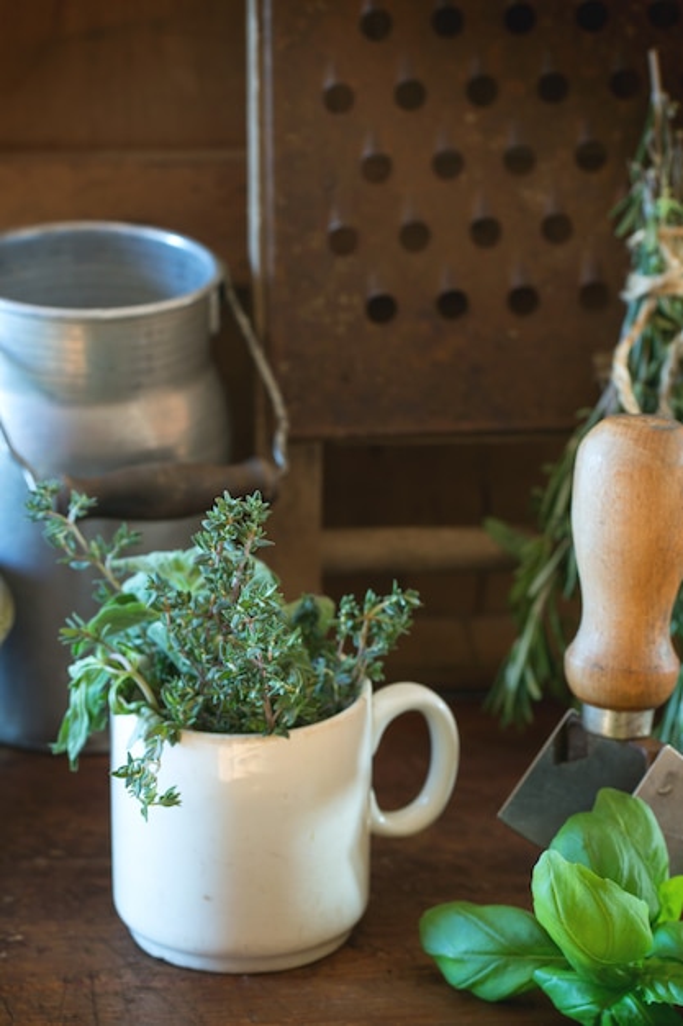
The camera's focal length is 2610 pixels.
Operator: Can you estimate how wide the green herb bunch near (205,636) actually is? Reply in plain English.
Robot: The green herb bunch near (205,636) is roughly 0.099m across.
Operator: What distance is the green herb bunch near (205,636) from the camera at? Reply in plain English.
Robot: The green herb bunch near (205,636) has a depth from the camera of 0.796m.
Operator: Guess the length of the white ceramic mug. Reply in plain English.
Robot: Tip to tip, the white ceramic mug measures about 0.120m.
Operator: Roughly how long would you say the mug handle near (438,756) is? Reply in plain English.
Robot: The actual length of the mug handle near (438,756) is close to 0.049m.
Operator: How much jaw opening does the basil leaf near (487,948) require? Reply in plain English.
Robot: The width across the basil leaf near (487,948) works out to 0.028m.
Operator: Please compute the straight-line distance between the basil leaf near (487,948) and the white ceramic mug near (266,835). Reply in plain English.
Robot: The straight-line distance between the basil leaf near (487,948) and the white ceramic mug near (266,835) is 0.076m.
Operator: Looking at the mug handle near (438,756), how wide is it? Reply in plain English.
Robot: The width of the mug handle near (438,756) is 0.029m.
